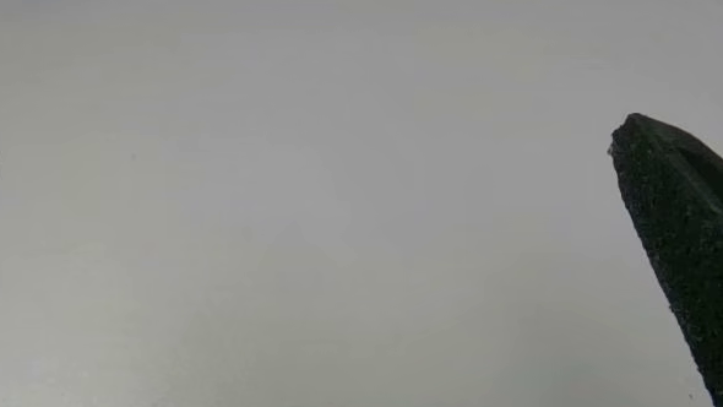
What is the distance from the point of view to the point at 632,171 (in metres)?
0.126

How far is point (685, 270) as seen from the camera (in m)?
0.110

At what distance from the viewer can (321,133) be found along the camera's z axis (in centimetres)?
33.1

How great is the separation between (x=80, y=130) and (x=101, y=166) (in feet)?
0.086

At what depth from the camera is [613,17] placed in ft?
1.320

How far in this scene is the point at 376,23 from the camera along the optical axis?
39.3cm

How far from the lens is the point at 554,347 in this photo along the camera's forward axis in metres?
0.261

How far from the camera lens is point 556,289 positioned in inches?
10.90

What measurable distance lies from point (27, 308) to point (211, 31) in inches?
7.05

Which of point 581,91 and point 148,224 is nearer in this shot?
point 148,224

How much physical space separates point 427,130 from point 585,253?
82mm

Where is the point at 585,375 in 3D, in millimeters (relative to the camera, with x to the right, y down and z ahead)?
(66, 52, 254)

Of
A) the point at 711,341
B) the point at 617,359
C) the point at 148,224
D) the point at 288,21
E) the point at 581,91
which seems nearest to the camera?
the point at 711,341

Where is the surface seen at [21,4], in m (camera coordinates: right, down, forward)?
(-0.183, -0.107, 0.400)

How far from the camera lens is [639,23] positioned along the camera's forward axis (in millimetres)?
399

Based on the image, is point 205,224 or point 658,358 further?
point 205,224

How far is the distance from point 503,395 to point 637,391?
0.130 feet

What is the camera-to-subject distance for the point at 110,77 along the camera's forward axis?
1.162 feet

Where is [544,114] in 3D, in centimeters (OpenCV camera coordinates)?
(7.5, -3.8, 34.5)

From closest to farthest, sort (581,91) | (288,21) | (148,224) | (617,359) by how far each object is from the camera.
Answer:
1. (617,359)
2. (148,224)
3. (581,91)
4. (288,21)

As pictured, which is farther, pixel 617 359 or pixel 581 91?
pixel 581 91

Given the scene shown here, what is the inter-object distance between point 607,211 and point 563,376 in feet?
0.252

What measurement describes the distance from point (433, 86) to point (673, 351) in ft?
0.493
